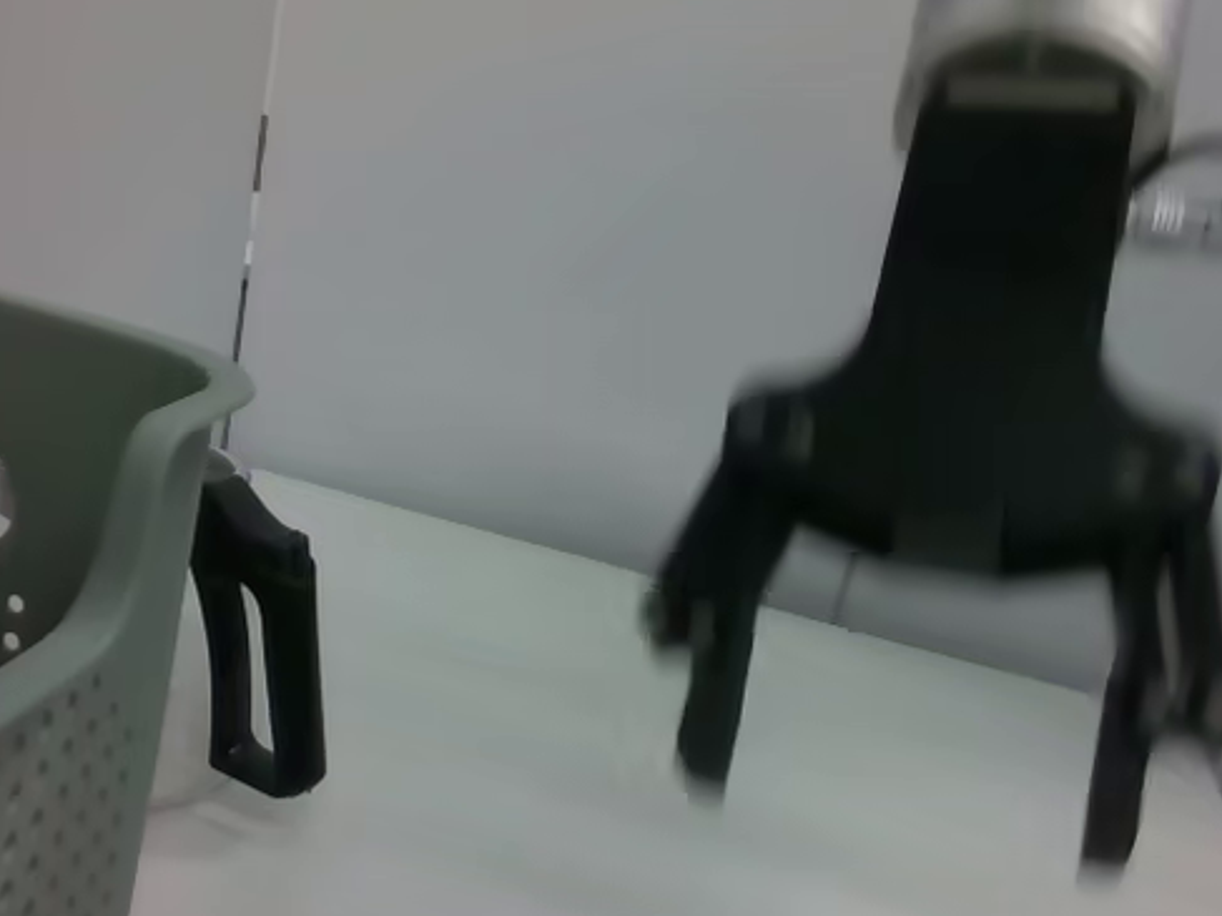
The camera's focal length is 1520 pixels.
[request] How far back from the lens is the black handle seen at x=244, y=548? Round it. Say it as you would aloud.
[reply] Fifty centimetres
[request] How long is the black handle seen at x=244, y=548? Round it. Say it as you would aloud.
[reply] Eleven centimetres
